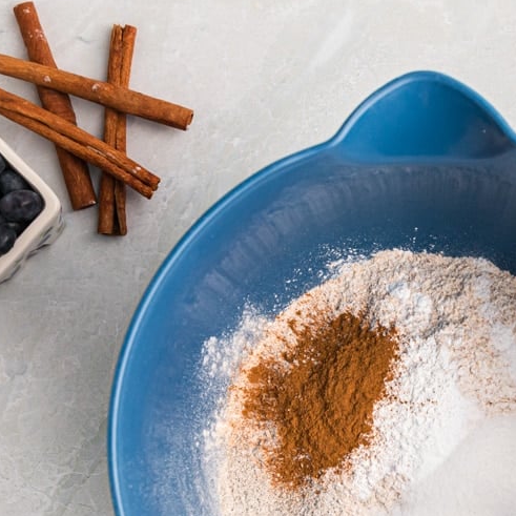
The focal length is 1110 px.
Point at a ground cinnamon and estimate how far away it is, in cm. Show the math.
Location: (318, 394)
Edge pixels: (269, 473), (366, 323)
Apparent size = √((366 - 269)² + (473 - 323)²) = 179 px
True size ≈ 6.7 cm
Distance = focal length × true size / apparent size = 1110 × 6.7 / 179 = 41.5 cm
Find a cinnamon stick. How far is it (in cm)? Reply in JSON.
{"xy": [89, 89], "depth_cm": 42.7}
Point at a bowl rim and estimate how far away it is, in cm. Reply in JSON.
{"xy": [208, 223], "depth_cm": 37.7}
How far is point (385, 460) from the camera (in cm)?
41.1
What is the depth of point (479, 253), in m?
0.431
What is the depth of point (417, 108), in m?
0.370
